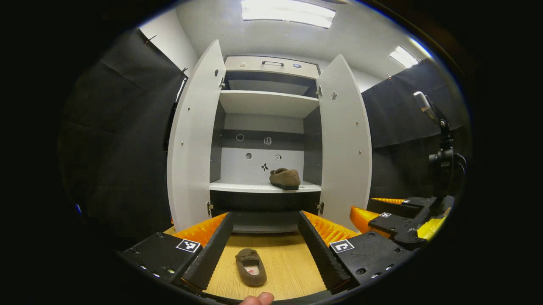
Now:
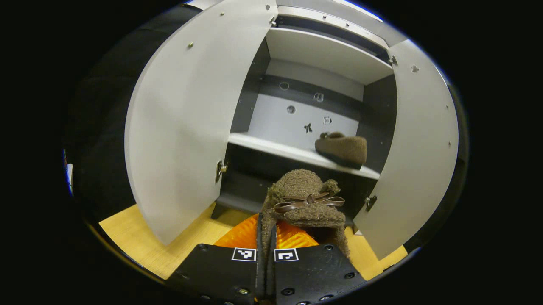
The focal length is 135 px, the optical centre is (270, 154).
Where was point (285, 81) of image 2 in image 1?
[240, 133]
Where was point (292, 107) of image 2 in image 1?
[249, 154]
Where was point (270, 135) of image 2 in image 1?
[238, 177]
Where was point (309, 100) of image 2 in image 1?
[260, 145]
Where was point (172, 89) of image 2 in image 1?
[180, 168]
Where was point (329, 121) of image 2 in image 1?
[279, 158]
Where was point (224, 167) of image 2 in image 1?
[211, 206]
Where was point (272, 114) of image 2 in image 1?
[235, 162]
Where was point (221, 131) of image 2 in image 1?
[204, 183]
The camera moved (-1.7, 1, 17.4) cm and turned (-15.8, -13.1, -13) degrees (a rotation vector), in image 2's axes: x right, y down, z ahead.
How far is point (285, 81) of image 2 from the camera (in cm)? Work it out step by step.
Same point in image 1: (240, 133)
Lens distortion: too large to triangulate
Depth by eye ≈ 50.0 cm
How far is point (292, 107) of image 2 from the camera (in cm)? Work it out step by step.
Same point in image 1: (249, 154)
Lens distortion: too large to triangulate
Depth by eye ≈ 53.4 cm
